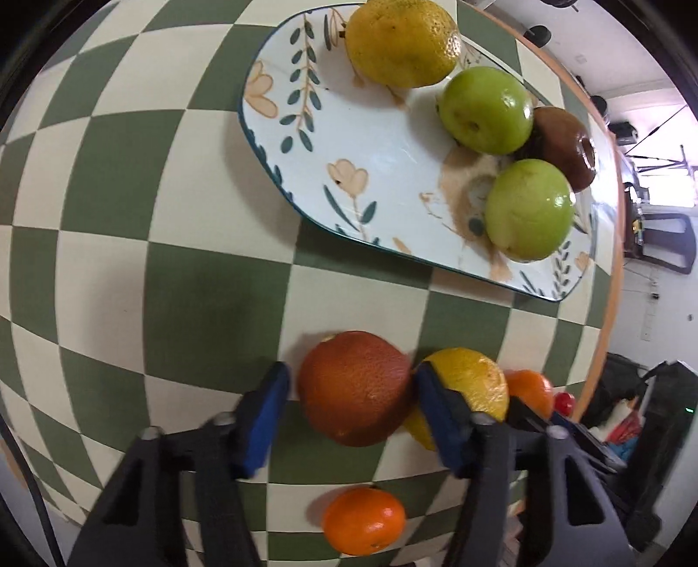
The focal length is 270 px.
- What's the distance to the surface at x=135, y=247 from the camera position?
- It's about 107 millimetres away.
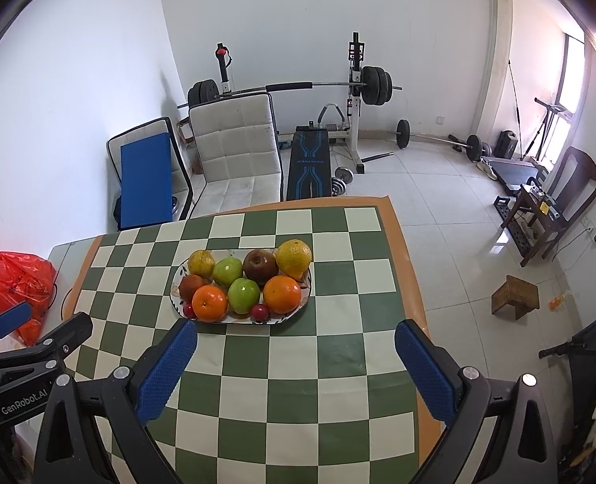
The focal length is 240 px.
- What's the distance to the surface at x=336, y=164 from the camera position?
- It's about 2006 millimetres away.
